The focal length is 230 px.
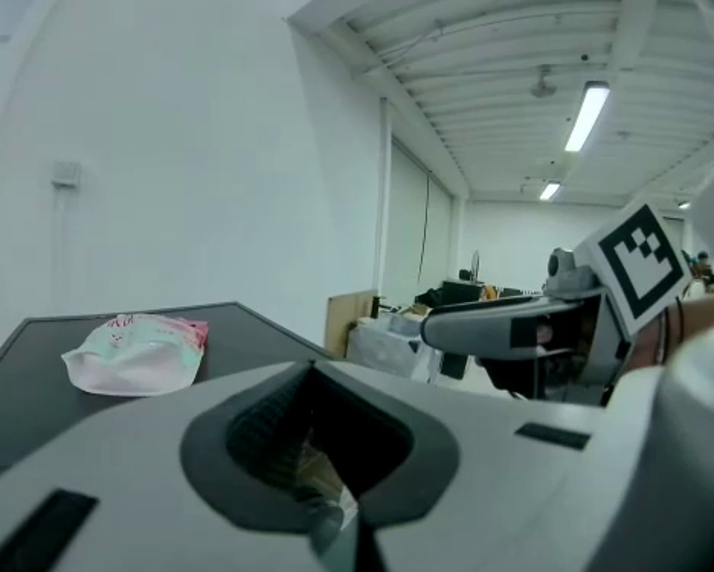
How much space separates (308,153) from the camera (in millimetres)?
1119

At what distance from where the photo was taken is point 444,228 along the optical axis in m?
4.482

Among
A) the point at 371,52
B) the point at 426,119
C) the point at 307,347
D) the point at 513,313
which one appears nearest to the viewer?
the point at 513,313

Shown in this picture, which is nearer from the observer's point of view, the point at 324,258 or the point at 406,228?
the point at 324,258

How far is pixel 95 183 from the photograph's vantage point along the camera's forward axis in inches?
14.96

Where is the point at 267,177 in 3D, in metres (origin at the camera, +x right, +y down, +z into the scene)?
(-0.409, -0.509, 0.941)

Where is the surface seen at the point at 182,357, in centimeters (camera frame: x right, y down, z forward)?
(-21.9, 10.3, 24.3)

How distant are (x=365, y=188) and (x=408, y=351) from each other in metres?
1.184

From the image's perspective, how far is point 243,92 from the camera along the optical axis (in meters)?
0.712

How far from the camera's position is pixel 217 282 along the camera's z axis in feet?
2.779

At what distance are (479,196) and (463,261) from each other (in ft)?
5.173

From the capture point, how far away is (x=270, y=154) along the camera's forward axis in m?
0.921

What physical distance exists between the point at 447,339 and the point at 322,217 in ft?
4.141

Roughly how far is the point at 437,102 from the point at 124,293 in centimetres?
297.6

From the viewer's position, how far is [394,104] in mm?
1761

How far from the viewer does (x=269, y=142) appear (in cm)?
89.6

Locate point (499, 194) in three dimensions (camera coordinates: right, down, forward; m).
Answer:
(3.326, -1.932, 4.757)

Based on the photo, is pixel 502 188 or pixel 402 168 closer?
pixel 402 168

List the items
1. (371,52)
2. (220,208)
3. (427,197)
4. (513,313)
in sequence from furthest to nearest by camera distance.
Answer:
(427,197), (371,52), (220,208), (513,313)

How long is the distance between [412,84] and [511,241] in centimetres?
423.2

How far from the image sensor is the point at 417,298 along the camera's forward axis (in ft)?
12.073

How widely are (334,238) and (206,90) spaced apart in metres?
1.081

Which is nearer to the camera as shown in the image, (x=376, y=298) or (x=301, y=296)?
(x=301, y=296)
